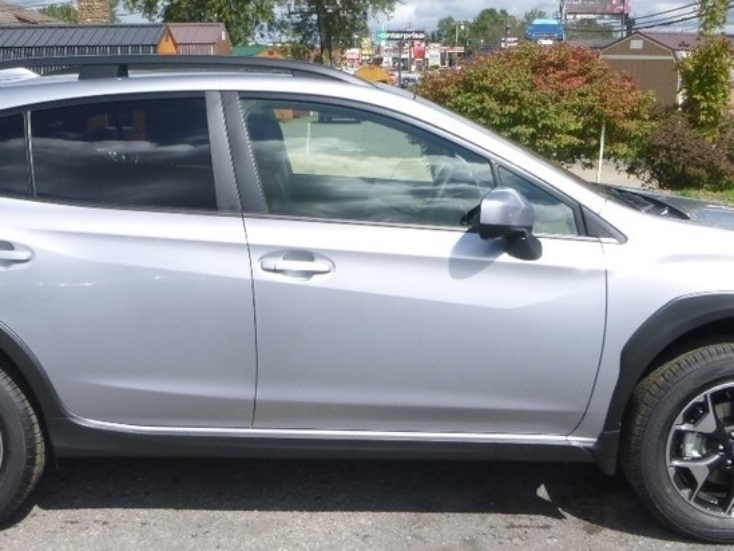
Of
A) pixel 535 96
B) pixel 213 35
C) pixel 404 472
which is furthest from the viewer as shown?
pixel 213 35

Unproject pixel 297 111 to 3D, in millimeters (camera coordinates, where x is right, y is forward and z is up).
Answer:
(-266, 4274, 624)

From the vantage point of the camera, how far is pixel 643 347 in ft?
13.3

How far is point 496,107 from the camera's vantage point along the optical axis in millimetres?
17893

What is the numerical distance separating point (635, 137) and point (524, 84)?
204 cm

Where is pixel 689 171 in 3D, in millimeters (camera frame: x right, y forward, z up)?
(5026, 17726, 1614)

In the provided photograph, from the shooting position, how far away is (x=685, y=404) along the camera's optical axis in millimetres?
4101

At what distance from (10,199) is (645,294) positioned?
2.36 metres

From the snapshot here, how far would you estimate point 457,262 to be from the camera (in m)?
4.04

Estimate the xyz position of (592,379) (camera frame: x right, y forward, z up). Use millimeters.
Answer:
(822, 4099, -379)

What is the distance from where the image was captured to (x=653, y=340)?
4048mm

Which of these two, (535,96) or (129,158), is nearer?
(129,158)

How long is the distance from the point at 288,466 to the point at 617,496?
1.45 meters

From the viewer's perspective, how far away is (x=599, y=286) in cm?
406

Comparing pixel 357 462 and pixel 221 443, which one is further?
pixel 357 462

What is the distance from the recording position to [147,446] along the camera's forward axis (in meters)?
4.20

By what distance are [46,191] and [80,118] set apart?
0.31 m

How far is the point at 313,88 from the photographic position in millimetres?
4240

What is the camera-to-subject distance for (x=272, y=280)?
13.2 ft

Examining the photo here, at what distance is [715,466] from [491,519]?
89cm

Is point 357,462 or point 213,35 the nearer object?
point 357,462

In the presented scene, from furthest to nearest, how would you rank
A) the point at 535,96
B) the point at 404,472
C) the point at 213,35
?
1. the point at 213,35
2. the point at 535,96
3. the point at 404,472

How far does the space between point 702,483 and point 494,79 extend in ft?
47.4
